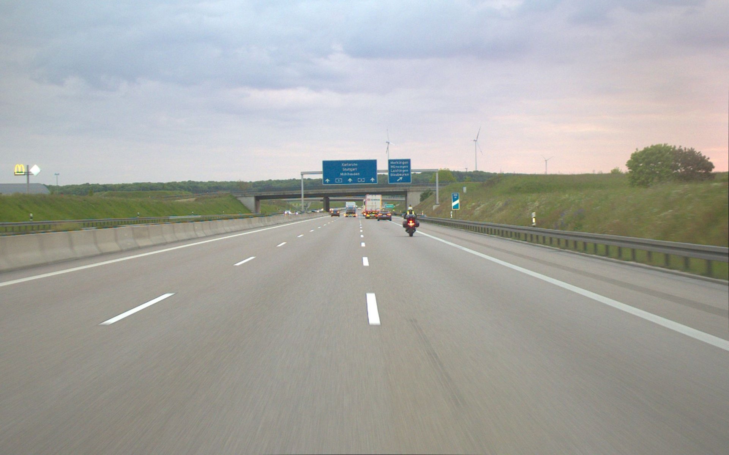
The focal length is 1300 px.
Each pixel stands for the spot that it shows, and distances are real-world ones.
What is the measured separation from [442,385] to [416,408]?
1.43 metres

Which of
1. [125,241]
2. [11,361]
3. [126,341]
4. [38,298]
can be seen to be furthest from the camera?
[125,241]

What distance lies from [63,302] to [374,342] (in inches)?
294

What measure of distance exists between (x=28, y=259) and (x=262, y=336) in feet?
56.4

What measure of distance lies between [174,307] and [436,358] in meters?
7.36

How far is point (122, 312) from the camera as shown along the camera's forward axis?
1867 cm

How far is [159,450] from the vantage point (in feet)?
26.9

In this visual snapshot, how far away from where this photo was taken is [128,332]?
15816 millimetres

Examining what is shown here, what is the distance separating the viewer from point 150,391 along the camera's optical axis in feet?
35.4

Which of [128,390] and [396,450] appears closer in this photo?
[396,450]

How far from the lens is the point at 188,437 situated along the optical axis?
8.68 meters

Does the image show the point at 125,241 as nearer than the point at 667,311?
No

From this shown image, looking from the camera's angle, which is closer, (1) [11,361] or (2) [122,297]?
(1) [11,361]

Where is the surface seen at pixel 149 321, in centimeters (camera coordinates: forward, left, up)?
(1719, 281, -130)

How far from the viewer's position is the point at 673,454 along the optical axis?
8.19m

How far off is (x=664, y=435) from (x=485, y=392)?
2225 millimetres

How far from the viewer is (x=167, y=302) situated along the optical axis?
20.7 meters

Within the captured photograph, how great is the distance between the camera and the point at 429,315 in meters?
18.5

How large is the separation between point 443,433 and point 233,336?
6881mm

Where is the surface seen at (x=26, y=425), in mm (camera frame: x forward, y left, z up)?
(9132, 2353, -1415)

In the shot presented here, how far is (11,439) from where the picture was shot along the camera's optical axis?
8.50m

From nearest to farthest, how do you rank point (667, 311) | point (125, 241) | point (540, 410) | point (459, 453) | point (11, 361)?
1. point (459, 453)
2. point (540, 410)
3. point (11, 361)
4. point (667, 311)
5. point (125, 241)

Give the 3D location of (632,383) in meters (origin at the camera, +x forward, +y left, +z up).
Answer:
(11.48, -2.39, -1.41)
